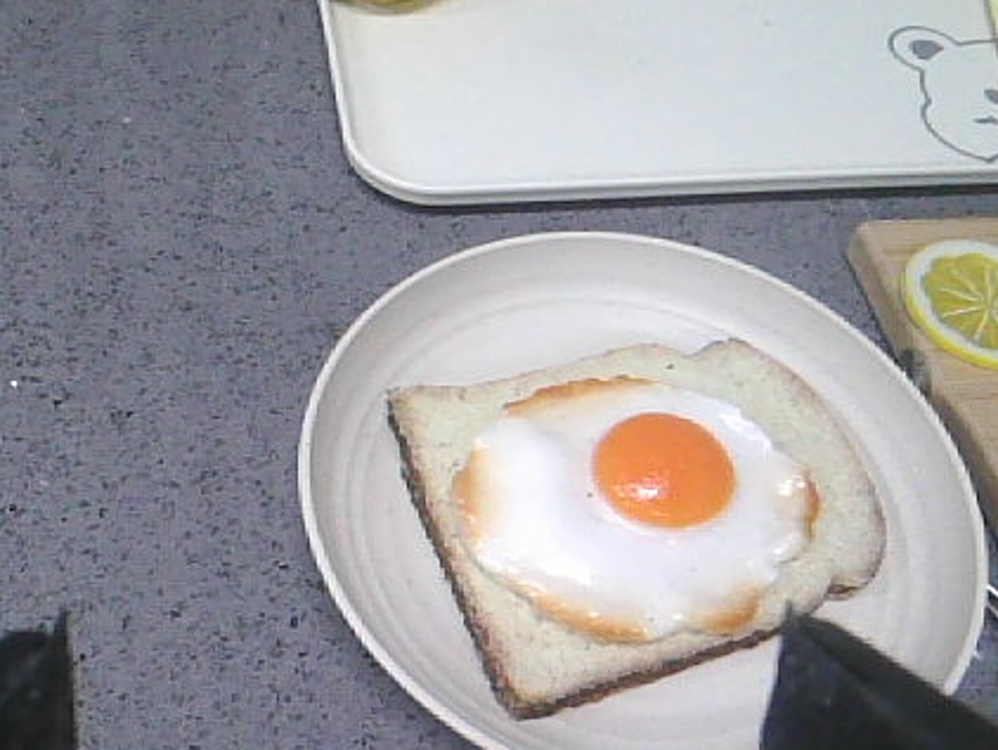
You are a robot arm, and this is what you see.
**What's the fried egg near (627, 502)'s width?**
9.0 centimeters.

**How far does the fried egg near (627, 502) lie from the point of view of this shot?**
33.2 centimeters.

